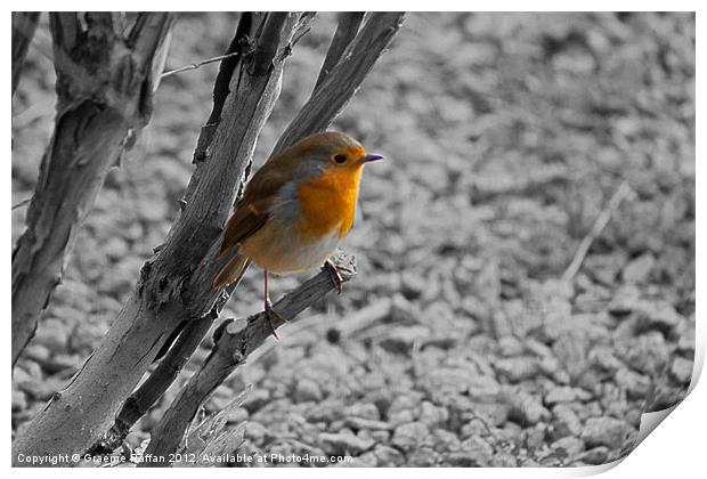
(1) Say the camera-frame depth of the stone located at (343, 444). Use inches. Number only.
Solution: 44.7
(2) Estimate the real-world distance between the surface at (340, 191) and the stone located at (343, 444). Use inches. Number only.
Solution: 8.2
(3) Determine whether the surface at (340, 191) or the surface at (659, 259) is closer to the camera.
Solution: surface at (340, 191)
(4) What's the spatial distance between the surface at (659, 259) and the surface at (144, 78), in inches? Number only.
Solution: 16.6
